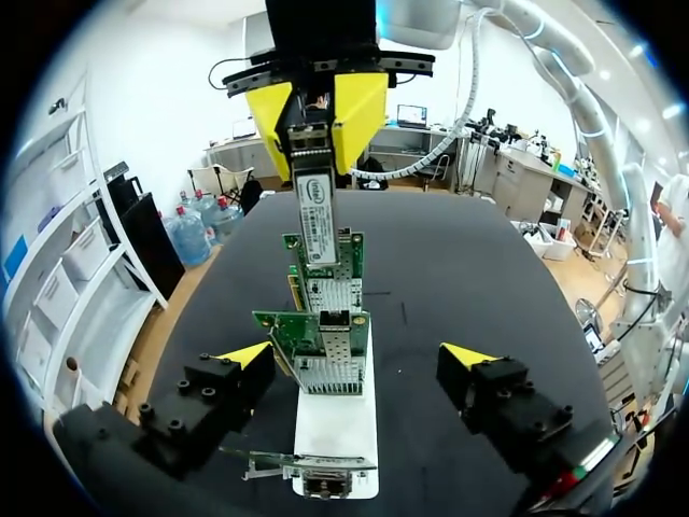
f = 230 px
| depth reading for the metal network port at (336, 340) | 0.12 meters |
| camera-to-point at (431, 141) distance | 2.19 meters |
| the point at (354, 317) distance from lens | 0.12 meters |
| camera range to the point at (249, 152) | 2.67 meters |
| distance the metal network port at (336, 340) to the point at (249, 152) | 3.36 meters |
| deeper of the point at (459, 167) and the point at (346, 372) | The point at (459, 167) |
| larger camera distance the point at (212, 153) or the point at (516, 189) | The point at (212, 153) |
